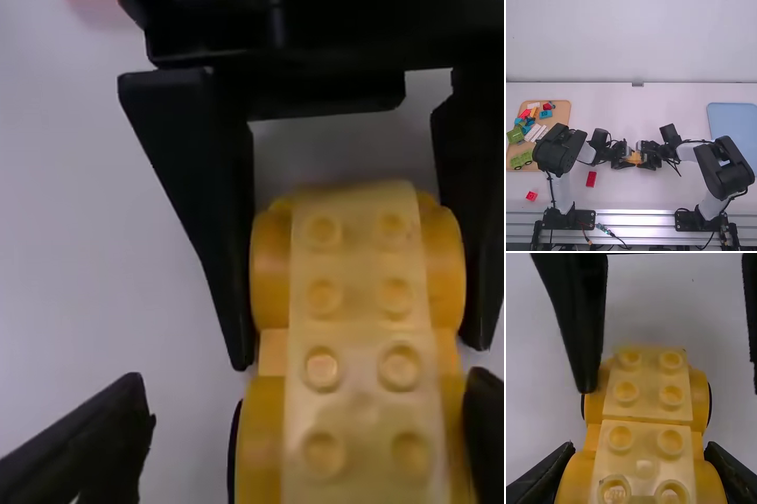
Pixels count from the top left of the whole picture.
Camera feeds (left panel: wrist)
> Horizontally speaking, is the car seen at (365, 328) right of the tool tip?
Yes.
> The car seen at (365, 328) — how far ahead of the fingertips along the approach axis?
1.0 cm.
